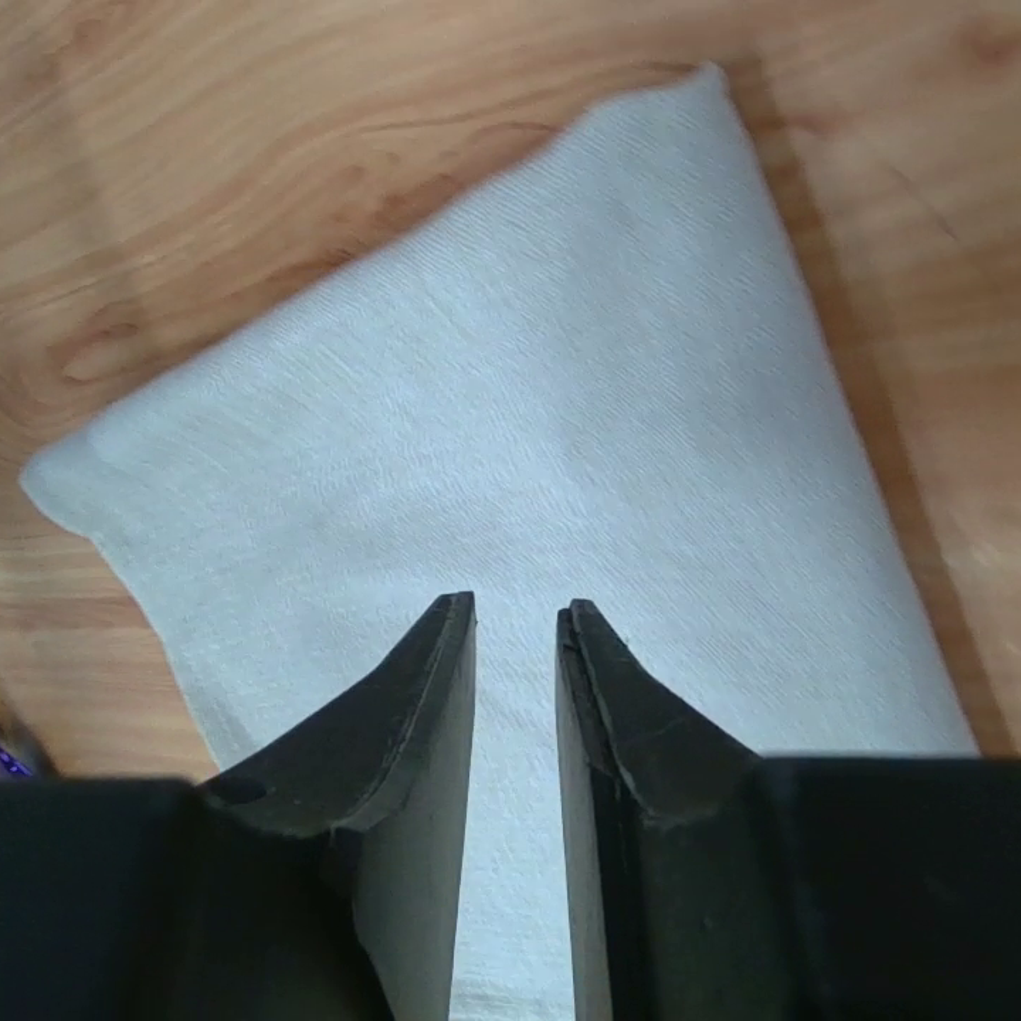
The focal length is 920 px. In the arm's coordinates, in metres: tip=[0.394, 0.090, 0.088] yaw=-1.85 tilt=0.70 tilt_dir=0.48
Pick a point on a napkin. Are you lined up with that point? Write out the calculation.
Napkin: pixel (514, 470)
Going straight down, the gripper lands at: (675, 475)
Gap right in the picture ≈ -0.042 m
Gap up in the picture ≈ -0.007 m
Picture right, in the arm's axes = (cos(yaw), sin(yaw)) = (cos(-1.85), sin(-1.85)) = (-0.276, -0.961)
Picture up, in the arm's axes = (-sin(yaw), cos(yaw)) = (0.961, -0.276)
Move = gap right × picture right + gap up × picture up = -0.042 × (-0.276, -0.961) + (-0.007) × (0.961, -0.276) = (0.005, 0.042) m
New position = tip + move = (0.394, 0.090) + (0.005, 0.042) = (0.399, 0.132) m
Length of the move = √(0.005² + 0.042²) = 0.042 m
Lined up (within 0.02 m)? 0.042 ≥ 0.02, so no
